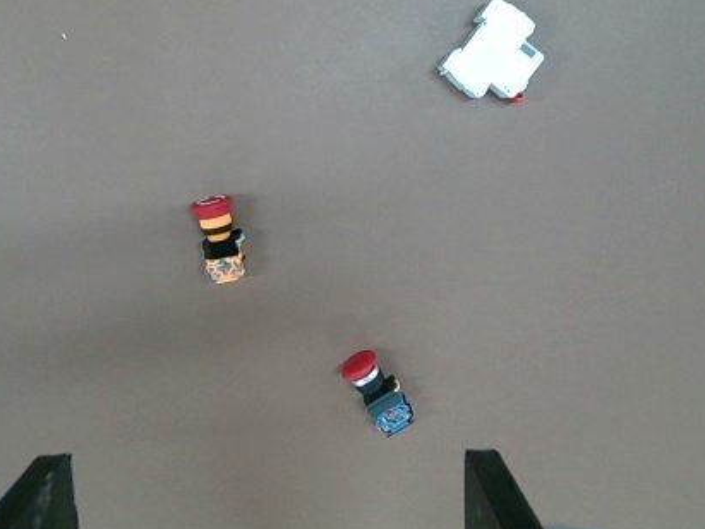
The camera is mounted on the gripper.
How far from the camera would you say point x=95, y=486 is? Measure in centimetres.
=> 68.3 cm
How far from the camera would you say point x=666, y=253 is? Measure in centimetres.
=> 64.0 cm
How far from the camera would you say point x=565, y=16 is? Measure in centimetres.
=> 58.7 cm
